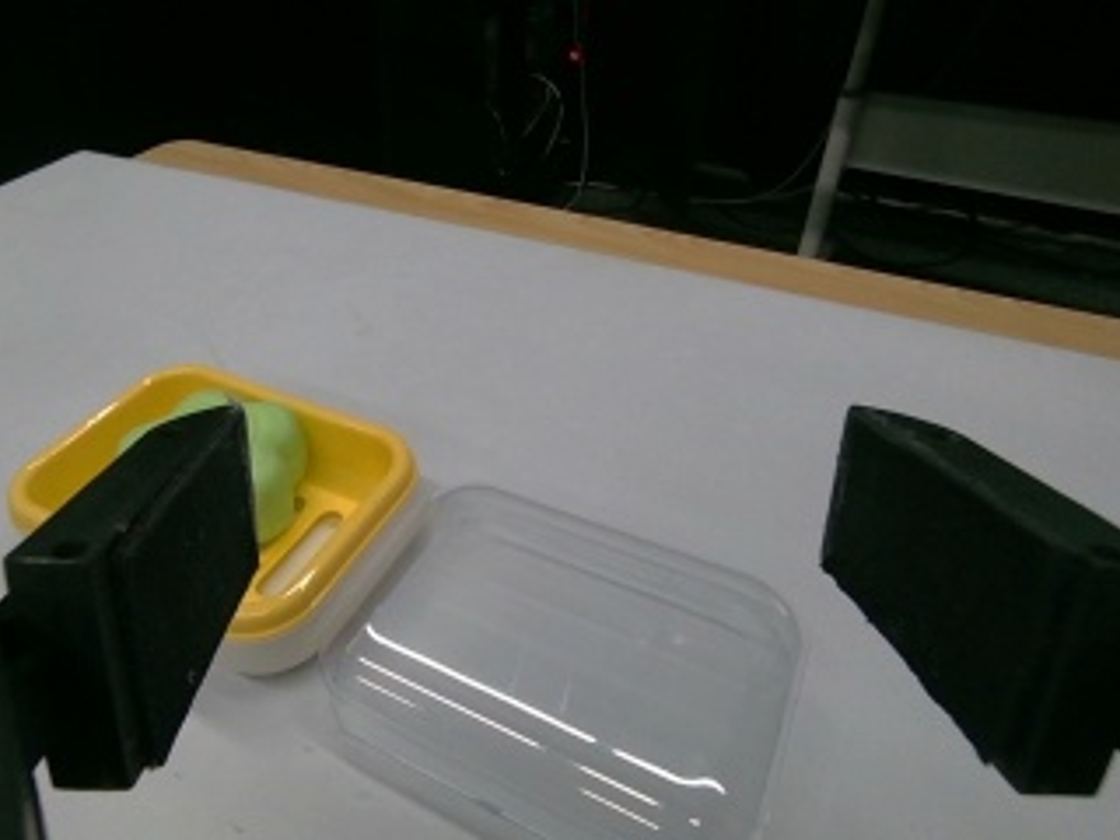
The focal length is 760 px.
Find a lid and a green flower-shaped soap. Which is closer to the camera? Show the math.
Lid: at (561, 673), depth: about 23.7 cm
Green flower-shaped soap: at (278, 439), depth: about 26.9 cm
Depths: 23.7 < 26.9
Closer: lid
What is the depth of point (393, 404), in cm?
34.3
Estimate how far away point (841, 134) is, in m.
1.422
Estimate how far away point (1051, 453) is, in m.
0.298
